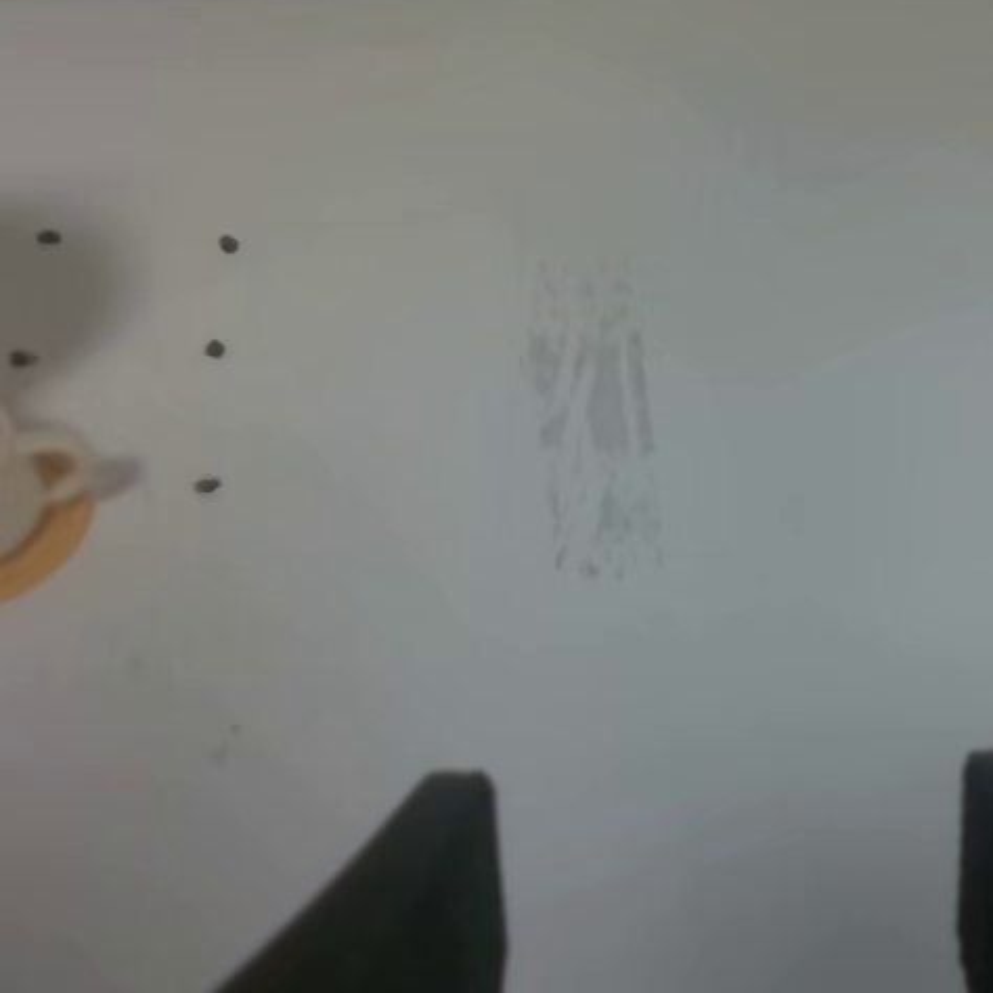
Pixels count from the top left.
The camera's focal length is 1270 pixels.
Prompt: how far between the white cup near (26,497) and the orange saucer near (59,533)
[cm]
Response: 1.7

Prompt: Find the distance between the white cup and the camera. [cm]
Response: 41.9

